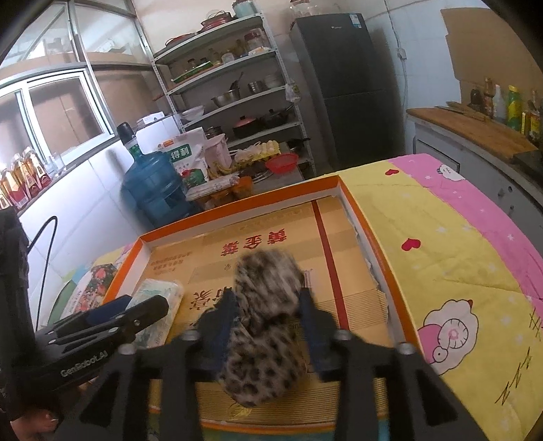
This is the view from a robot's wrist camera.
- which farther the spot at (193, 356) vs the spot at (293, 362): The spot at (293, 362).
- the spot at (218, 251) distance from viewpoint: 241 mm.
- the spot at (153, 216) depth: 948 mm.
